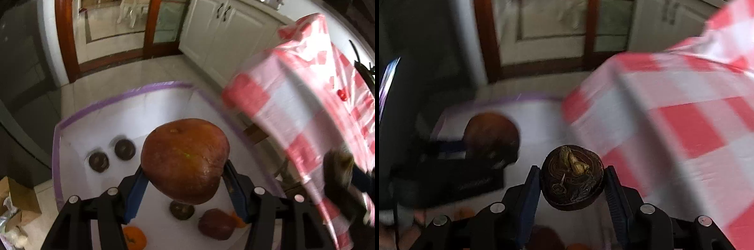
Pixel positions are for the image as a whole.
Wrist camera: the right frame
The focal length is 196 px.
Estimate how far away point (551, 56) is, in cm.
167.7
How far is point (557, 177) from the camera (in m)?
0.108
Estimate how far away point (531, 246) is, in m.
0.230
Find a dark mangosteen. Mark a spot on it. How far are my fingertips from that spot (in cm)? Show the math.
Where the fingertips would meet: at (574, 177), depth ~ 12.9 cm
Dark mangosteen: at (571, 181), depth ~ 10.5 cm
Forward = object depth - fingertip depth = 10.5 - 12.9 = -2.4 cm
Right of the fingertips ~ -0.2 cm
Down from the fingertips ~ -0.5 cm
Total distance = sqrt(forward**2 + right**2 + down**2) = sqrt((-2.4)**2 + (-0.2)**2 + (-0.5)**2) = 2.5 cm
